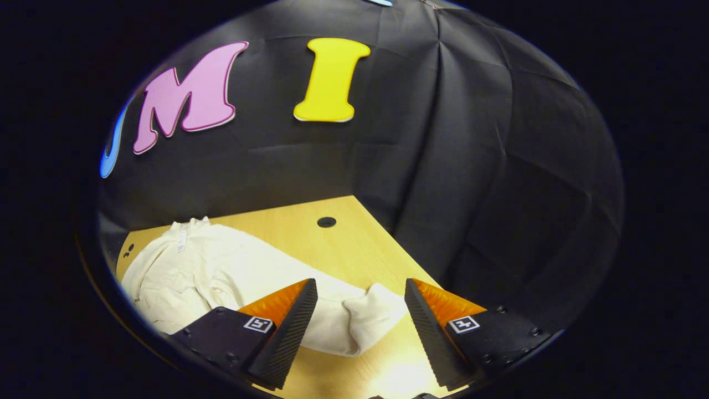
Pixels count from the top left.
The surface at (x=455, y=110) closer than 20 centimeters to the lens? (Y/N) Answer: N
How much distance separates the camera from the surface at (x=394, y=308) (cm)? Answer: 24.0 centimeters
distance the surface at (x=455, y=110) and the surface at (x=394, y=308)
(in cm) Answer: 60.8 centimeters
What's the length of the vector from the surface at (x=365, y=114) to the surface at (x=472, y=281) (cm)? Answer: 72.7 centimeters
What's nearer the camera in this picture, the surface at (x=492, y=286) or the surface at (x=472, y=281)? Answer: The surface at (x=492, y=286)
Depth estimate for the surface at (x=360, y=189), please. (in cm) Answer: 63.1 centimeters
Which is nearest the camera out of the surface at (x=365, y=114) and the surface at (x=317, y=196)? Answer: The surface at (x=365, y=114)
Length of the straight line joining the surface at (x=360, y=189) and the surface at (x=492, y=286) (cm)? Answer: 62.8 centimeters
